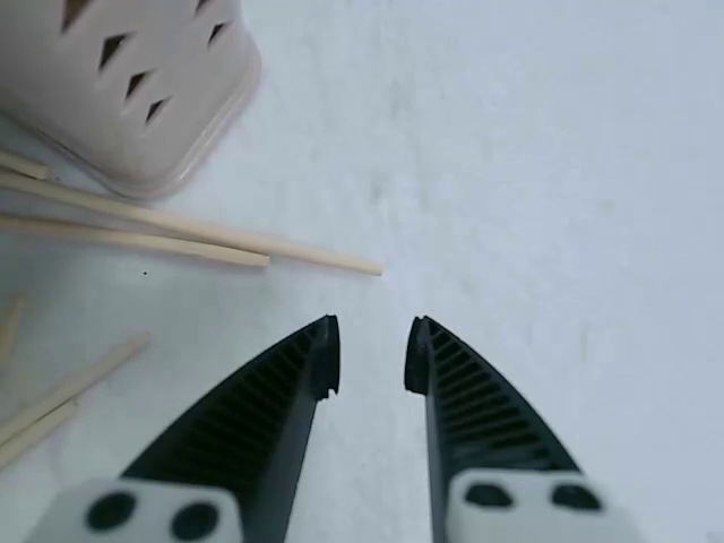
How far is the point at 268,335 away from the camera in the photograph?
18.4 centimetres

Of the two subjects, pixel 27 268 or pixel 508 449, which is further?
pixel 27 268

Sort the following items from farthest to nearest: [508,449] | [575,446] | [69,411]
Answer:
1. [575,446]
2. [69,411]
3. [508,449]

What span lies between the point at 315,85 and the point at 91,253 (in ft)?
0.331

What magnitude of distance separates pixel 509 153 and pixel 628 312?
0.263 ft

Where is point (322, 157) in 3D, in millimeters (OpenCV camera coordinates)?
(-19, -43, 192)

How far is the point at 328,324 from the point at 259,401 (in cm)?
3.4

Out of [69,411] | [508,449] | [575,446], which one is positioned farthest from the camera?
[575,446]

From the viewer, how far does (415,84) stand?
201 mm

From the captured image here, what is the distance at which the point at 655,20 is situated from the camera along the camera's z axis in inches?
8.61

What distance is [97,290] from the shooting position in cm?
17.6

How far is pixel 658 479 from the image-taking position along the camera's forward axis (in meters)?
0.201

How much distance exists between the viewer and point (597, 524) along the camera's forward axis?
0.073 meters

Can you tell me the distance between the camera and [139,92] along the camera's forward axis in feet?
0.410

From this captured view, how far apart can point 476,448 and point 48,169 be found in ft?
0.558

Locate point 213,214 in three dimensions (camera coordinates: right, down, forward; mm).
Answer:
(-57, -21, 184)

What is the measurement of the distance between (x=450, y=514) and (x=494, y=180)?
15.1 cm

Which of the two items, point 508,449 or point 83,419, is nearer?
point 508,449

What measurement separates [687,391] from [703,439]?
0.020 m

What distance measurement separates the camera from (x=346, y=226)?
0.191 metres

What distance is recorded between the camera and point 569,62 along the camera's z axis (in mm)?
211

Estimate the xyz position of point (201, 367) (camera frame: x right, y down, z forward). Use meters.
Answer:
(-0.060, 0.033, 0.179)
